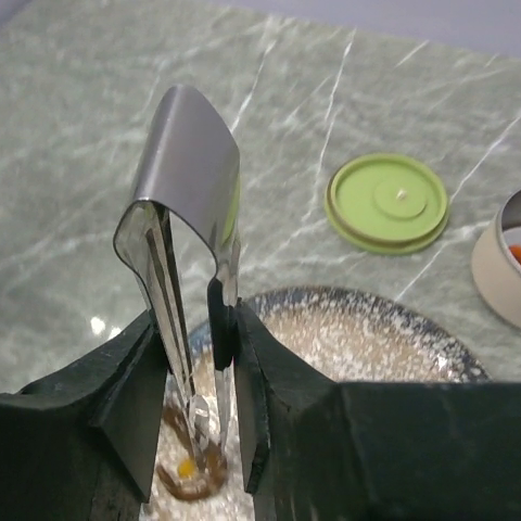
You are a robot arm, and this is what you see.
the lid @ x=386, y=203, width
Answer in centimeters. 10.9
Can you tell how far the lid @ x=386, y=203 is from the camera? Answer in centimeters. 40.1
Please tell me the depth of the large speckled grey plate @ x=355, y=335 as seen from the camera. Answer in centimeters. 34.3
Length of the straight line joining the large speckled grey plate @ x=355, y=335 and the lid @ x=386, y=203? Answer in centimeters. 13.7
